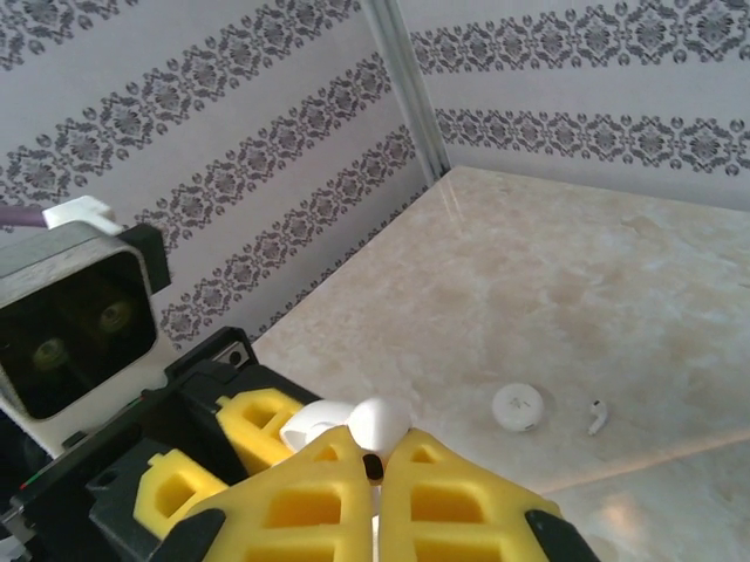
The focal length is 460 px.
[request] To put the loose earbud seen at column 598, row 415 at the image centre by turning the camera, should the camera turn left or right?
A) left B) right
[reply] B)
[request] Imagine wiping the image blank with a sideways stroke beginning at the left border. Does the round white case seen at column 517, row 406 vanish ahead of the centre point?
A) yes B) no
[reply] B)
